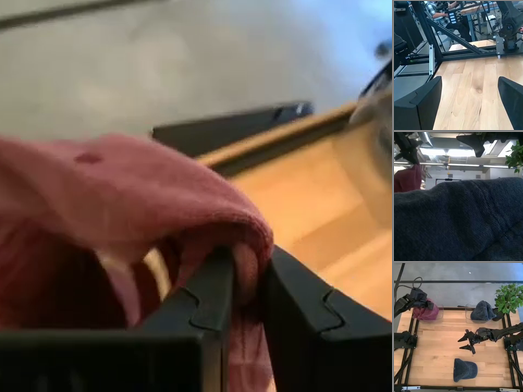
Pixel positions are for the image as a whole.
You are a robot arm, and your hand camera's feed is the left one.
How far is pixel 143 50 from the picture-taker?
1612 mm

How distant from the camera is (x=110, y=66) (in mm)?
1540

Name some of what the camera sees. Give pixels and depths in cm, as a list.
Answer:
- maroon hat (245, 245): 9.6 cm

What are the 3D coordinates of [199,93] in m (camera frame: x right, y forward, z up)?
(0.020, 1.570, 0.456)

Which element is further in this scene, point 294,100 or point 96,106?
point 294,100

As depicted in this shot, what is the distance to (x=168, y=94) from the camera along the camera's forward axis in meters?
1.53

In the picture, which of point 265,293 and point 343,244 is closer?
point 265,293

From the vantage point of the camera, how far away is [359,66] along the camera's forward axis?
1853 mm

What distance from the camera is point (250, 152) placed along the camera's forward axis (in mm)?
434

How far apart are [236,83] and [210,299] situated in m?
1.67

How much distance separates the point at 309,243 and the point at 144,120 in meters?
1.16

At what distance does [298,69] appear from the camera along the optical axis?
175.7 cm

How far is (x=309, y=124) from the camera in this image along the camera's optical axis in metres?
0.46

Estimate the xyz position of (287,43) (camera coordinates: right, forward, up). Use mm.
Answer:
(476, 1813, 791)

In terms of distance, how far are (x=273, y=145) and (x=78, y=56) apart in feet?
4.44

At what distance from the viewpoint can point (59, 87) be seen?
4.758ft

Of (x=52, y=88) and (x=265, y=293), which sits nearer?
(x=265, y=293)

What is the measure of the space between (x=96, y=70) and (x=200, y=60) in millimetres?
475
